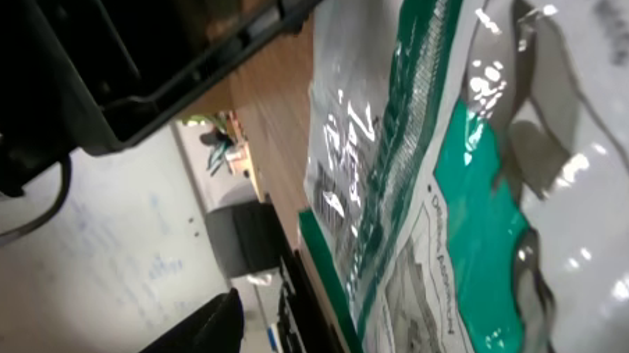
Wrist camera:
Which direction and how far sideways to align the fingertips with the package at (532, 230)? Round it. Right: 3 centimeters.
